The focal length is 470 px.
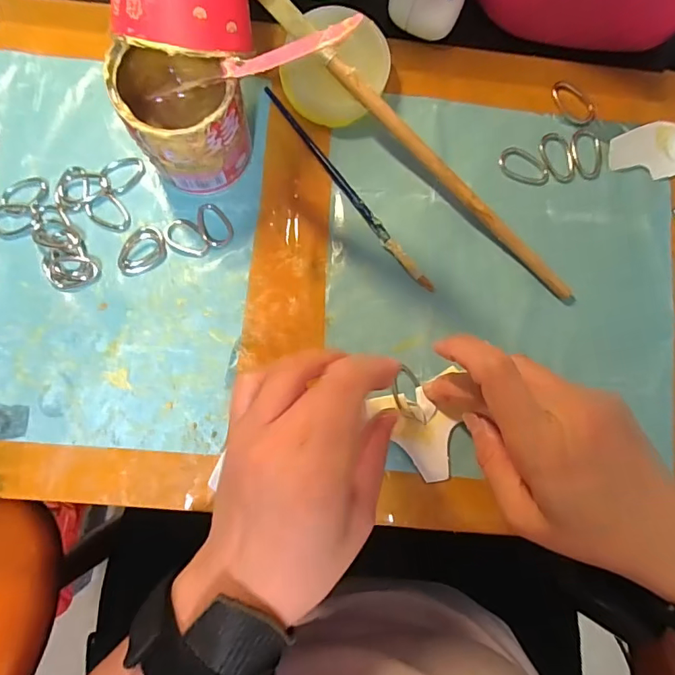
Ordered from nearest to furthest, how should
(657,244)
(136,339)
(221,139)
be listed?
(221,139), (136,339), (657,244)

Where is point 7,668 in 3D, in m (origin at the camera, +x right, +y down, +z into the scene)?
(-0.229, 0.230, 0.327)

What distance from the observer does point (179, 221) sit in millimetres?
296

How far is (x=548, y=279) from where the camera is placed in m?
0.298

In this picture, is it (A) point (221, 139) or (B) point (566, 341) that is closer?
(A) point (221, 139)

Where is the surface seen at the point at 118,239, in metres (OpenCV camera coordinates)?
(-0.136, -0.061, 0.292)

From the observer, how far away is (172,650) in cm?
20.3

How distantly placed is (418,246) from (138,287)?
0.177 m

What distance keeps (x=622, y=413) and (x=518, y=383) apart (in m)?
0.058

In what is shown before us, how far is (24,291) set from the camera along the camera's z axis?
0.937 ft

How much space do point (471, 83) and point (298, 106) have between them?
12.0cm

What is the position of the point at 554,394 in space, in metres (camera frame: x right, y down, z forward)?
(0.105, 0.028, 0.228)

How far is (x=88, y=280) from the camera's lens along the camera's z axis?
0.289 metres

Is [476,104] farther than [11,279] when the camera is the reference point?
Yes

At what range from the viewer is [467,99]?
0.317m

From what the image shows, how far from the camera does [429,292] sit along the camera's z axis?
0.300 m

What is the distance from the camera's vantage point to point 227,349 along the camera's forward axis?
290mm

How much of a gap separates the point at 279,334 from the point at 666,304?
255 millimetres

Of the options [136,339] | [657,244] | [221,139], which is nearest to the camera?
[221,139]

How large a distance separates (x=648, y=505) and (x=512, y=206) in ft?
0.631

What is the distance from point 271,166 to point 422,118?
105mm

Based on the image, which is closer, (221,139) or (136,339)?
(221,139)

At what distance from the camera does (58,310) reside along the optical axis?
0.937 ft
